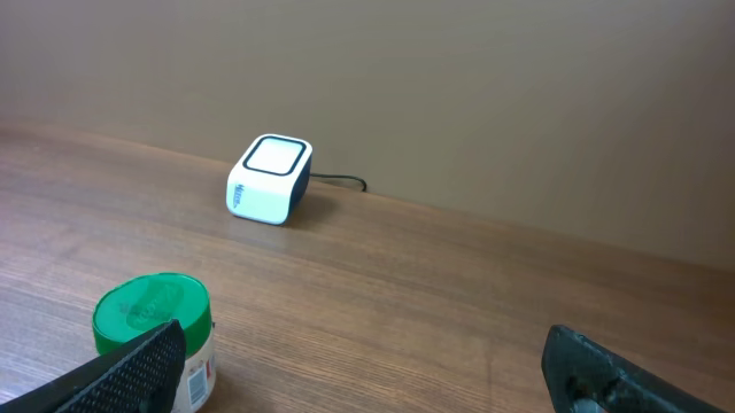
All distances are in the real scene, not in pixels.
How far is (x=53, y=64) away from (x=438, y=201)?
2.445 feet

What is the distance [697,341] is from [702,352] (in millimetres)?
19

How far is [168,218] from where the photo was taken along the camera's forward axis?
18.98 inches

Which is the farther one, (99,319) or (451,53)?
(451,53)

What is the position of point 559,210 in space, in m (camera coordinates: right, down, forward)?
(0.315, 0.008, 0.595)

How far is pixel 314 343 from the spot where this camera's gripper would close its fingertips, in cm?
25.6

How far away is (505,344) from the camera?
0.364 metres

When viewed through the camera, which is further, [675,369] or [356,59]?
[356,59]

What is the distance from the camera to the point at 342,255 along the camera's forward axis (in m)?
0.465

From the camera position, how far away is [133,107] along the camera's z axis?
682mm

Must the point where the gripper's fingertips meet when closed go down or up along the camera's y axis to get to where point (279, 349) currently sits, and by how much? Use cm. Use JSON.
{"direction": "down", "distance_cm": 8.9}

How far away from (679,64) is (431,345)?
1.603 feet

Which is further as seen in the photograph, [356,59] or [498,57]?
[356,59]

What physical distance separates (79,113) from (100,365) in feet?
2.759

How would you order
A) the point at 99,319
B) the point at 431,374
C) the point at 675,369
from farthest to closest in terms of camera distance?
the point at 675,369
the point at 431,374
the point at 99,319

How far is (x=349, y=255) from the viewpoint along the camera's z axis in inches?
18.41

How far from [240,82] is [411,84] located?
0.285 meters

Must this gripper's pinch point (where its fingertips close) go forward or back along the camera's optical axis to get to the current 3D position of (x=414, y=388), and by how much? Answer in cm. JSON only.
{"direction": "forward", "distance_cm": 20.9}

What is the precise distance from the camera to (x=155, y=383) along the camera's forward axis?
0.082 metres

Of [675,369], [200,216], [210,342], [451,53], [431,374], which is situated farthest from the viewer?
[451,53]

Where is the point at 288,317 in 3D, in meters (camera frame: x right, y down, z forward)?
(-0.072, 0.107, 0.356)

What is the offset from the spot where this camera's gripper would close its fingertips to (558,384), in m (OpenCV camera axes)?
(0.046, 0.008, -0.007)

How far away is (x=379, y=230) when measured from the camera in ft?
1.762

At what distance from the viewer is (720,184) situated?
52.9 centimetres

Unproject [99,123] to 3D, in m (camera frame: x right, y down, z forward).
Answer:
(-0.511, -0.159, 0.713)

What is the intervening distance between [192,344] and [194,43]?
1.798 ft

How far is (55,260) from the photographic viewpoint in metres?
0.379
